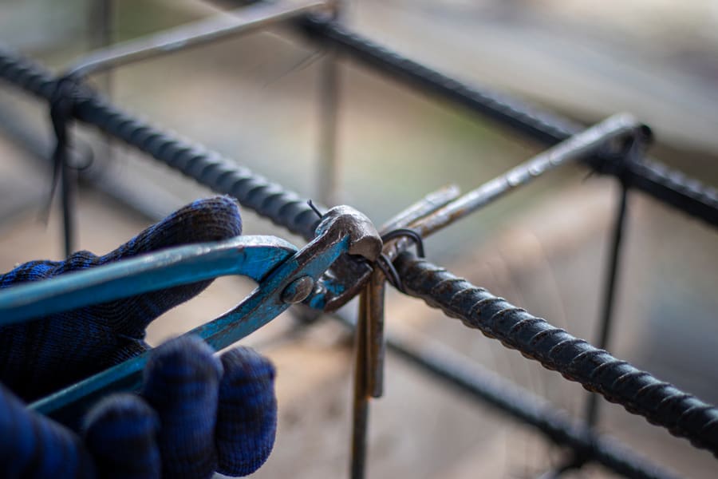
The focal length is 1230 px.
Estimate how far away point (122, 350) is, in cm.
52.0
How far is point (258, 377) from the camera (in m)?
0.48
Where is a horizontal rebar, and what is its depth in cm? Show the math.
Pixel: (530, 171)
Opposite edges: (416, 230), (633, 118)
Size in the image = sqrt((633 - 416)^2 + (230 - 118)^2) = 244 px
True size ≈ 12.9 cm
Depth = focal length * true size / size in the image = 1230 * 12.9 / 244 = 65.0 cm
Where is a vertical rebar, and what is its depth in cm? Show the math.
Pixel: (609, 296)
Opposite edges: (590, 425), (624, 181)
Size in the image = sqrt((624 - 590)^2 + (425 - 181)^2) = 246 px
True size ≈ 14.7 cm
Depth = focal length * true size / size in the image = 1230 * 14.7 / 246 = 73.5 cm
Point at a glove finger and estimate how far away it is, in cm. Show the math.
Pixel: (167, 236)
Opposite edges: (116, 330), (224, 196)
Size in the image = sqrt((224 - 116)^2 + (330 - 196)^2) = 172 px
True size ≈ 7.0 cm
Depth = focal length * true size / size in the image = 1230 * 7.0 / 172 = 50.1 cm
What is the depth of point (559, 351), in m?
0.52
